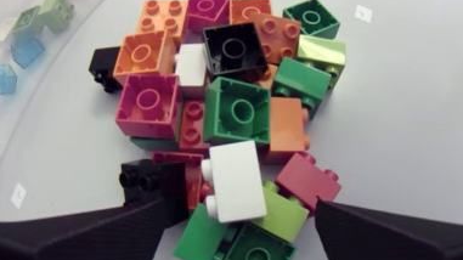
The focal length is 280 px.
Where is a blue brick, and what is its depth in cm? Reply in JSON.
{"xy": [26, 46], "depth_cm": 17.2}
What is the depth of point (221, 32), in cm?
15.4
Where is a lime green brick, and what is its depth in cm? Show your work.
Location: (282, 221)
Opposite edges: (268, 231), (286, 198)
Apparent size = √((286 - 268)² + (231 - 198)²) = 38 px
Real size ≈ 1.9 cm
Distance = focal length · real size / apparent size = 280 · 1.9 / 38 = 14.0 cm
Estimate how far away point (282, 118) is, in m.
0.15
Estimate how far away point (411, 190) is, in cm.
16.3
